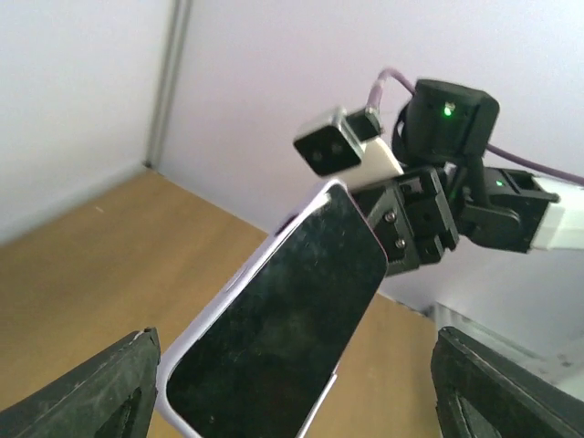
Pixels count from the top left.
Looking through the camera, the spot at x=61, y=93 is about 51.7 cm away.
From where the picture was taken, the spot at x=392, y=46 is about 59.4 cm away.
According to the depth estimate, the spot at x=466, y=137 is 29.4 cm from the camera.
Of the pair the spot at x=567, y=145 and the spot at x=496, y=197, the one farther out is the spot at x=567, y=145.
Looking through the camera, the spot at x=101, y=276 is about 52.8 cm away.
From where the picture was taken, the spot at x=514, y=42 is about 54.2 cm away.
